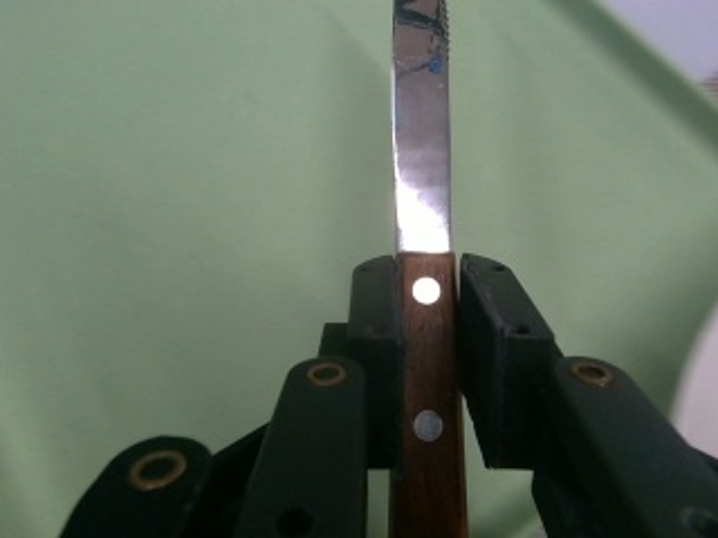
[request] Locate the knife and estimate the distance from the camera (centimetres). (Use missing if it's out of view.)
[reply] (x=420, y=169), 9.8 cm
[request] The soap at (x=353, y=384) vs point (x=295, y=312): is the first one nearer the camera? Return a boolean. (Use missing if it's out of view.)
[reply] missing
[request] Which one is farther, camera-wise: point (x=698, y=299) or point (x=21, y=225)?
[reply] point (x=21, y=225)
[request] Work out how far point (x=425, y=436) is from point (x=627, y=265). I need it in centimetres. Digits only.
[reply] 11.2
